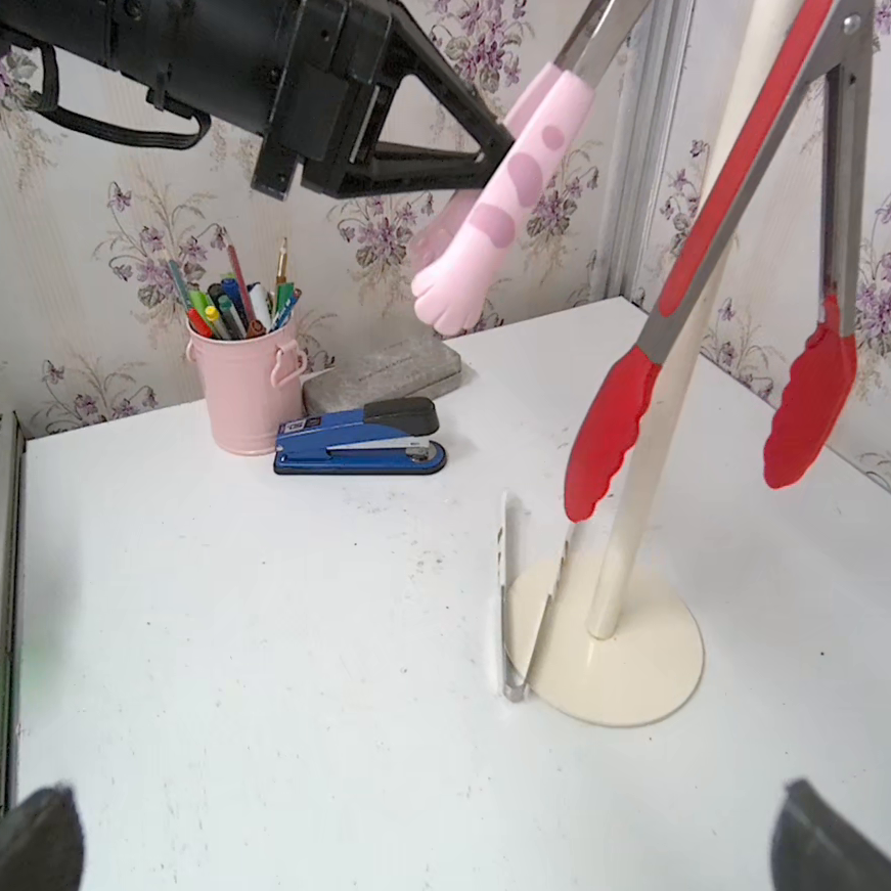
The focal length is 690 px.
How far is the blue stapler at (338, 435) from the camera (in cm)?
61.3
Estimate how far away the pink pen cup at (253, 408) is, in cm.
63.6
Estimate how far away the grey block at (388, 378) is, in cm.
72.5
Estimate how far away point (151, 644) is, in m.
0.49
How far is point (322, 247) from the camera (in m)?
0.75
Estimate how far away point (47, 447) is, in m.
0.66
